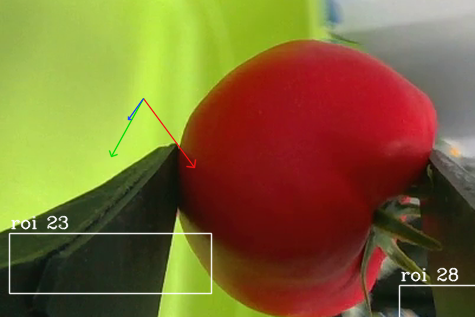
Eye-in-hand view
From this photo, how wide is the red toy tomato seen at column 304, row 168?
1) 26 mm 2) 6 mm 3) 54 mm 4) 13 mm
3
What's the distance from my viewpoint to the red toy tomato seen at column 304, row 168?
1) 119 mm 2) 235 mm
1
